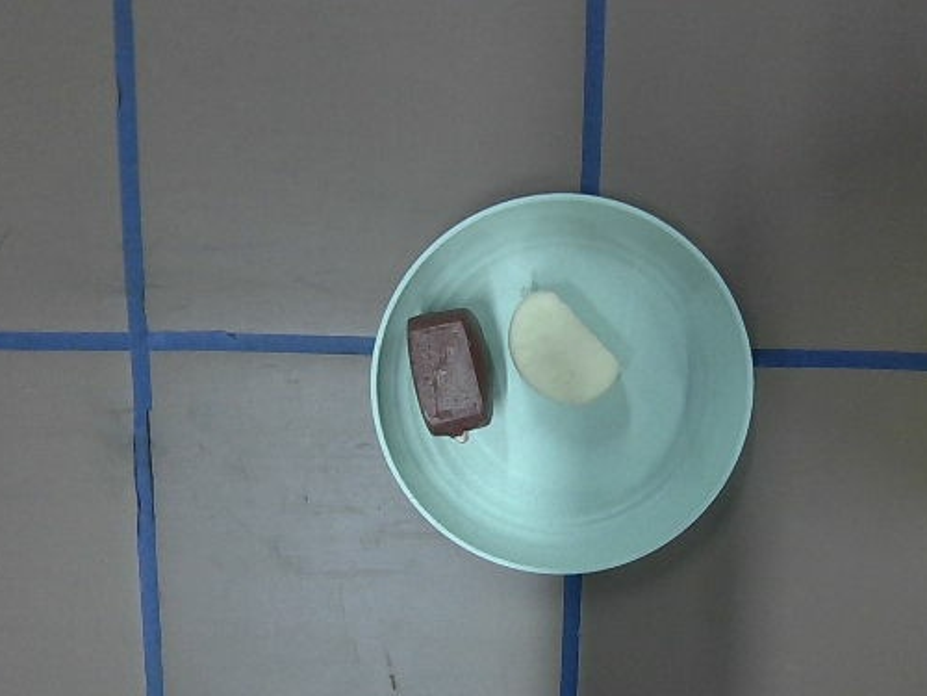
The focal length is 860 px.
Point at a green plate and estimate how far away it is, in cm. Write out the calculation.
Position in the image: (560, 489)
Edge pixels: (371, 384), (751, 384)
Size in the image = 751 - 371 = 380 px
Physical size ≈ 19.8 cm
Depth = focal length × physical size / size in the image = 860 × 19.8 / 380 = 44.8 cm
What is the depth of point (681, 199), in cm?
45.7
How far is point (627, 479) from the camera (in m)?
0.48
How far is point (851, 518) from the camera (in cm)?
48.7
